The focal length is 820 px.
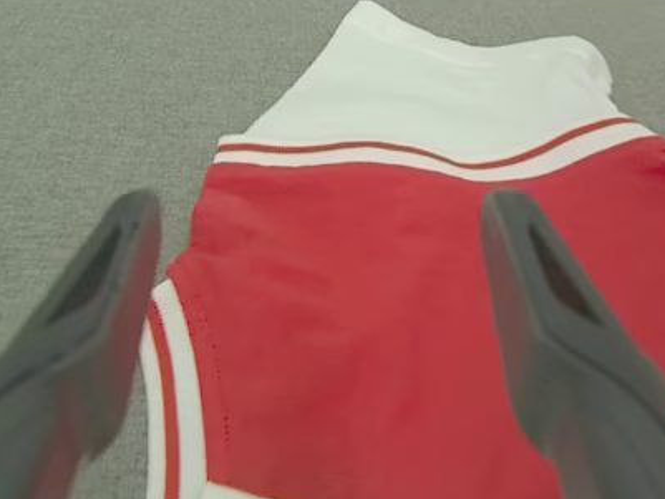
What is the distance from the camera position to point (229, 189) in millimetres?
257

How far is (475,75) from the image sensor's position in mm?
322

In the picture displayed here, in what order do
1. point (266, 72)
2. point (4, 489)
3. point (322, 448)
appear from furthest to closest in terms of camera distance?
point (266, 72) > point (322, 448) > point (4, 489)

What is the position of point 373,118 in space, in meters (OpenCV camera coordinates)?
(0.015, -0.049, 0.296)

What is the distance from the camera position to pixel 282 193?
0.847 feet

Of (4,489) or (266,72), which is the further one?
(266,72)

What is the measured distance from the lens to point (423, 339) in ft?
0.737

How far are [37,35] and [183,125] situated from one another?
0.090 meters

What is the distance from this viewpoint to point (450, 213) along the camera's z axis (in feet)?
0.846

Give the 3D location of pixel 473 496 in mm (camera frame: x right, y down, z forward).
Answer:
(33, 57, 200)

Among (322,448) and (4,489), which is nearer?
(4,489)

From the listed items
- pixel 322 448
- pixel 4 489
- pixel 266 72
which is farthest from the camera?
pixel 266 72

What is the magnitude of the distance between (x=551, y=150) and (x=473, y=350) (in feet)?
0.321

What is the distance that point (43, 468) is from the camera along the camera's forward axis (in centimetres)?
7.4

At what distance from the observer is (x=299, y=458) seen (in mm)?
203

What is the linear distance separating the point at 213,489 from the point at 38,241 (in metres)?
0.099

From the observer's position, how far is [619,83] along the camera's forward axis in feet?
1.114

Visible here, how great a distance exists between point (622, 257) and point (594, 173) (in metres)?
0.035

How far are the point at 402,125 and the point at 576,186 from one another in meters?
0.064

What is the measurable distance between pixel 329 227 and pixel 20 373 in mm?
176

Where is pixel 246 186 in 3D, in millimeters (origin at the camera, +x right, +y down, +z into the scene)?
(-28, -20, 258)

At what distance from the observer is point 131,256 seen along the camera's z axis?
93 millimetres
